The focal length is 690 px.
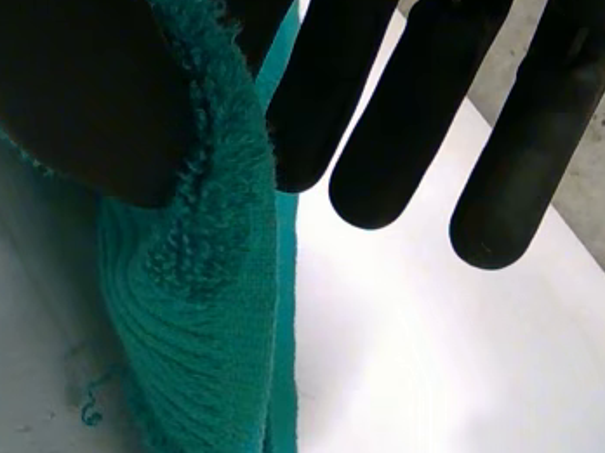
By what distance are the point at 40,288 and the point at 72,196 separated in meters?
0.036

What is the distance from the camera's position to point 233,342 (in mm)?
128

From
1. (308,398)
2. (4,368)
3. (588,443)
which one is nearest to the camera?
(4,368)

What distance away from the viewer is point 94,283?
0.185 meters

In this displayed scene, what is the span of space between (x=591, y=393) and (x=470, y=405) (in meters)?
0.146

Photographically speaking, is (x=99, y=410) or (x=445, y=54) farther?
(x=99, y=410)

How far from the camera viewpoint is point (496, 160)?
0.126m

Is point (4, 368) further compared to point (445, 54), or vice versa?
point (4, 368)

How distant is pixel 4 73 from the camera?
0.236 feet

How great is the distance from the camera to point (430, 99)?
130mm

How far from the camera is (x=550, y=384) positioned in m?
0.362

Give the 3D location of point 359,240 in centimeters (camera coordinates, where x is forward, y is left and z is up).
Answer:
(31.1, -2.5, -0.6)

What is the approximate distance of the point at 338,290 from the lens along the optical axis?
0.273m

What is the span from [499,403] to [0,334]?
225mm

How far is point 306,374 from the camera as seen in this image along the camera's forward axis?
0.745ft

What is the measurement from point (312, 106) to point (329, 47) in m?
0.012

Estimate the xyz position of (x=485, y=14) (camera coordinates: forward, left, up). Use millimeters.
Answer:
(129, -34, 39)

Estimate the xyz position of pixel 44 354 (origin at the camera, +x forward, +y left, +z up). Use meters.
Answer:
(0.163, 0.063, -0.031)

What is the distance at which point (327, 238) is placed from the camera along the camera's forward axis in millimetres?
293

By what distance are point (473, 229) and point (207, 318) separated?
0.168 feet

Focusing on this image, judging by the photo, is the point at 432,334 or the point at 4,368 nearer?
the point at 4,368

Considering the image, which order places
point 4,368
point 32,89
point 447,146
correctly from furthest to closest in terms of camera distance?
point 447,146 → point 4,368 → point 32,89

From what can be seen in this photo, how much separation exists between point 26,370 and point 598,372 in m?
0.372
